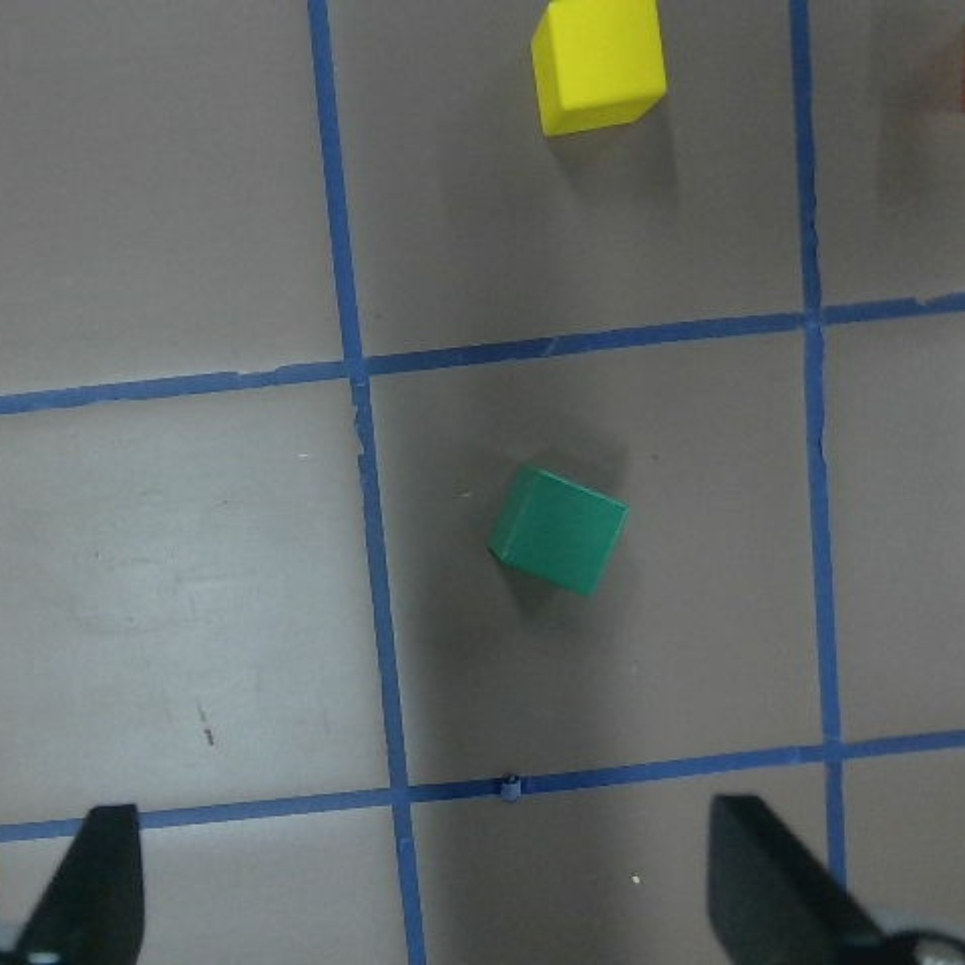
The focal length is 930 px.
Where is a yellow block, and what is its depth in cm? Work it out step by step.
Location: (596, 49)
Edges: (536, 70), (662, 54)
Size in pixels = sqrt((662 - 536)^2 + (70 - 54)^2) = 127 px
True size: about 5.8 cm
Distance = focal length * true size / size in pixels = 930 * 5.8 / 127 = 42.5 cm
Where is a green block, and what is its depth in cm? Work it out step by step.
Location: (555, 531)
Edges: (538, 575), (576, 484)
Size in pixels = sqrt((576 - 538)^2 + (575 - 484)^2) = 99 px
True size: about 4.8 cm
Distance = focal length * true size / size in pixels = 930 * 4.8 / 99 = 45.1 cm
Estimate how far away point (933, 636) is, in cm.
50.6
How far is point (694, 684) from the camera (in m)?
0.510
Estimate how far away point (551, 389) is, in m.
0.493
